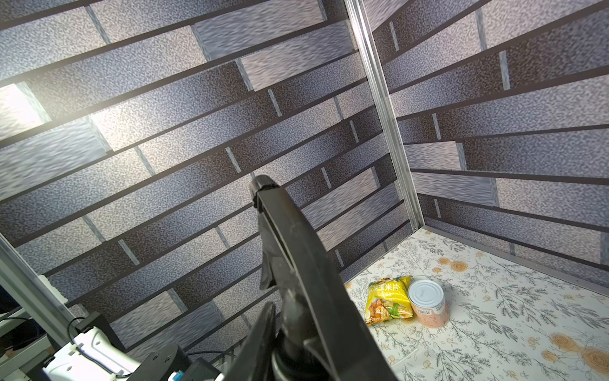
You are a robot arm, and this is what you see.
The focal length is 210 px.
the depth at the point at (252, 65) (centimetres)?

Roughly 56.6cm.

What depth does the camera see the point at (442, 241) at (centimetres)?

Roughly 68.4cm.

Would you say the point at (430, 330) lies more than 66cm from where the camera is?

No.

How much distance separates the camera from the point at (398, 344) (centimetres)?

Roughly 47.8cm.

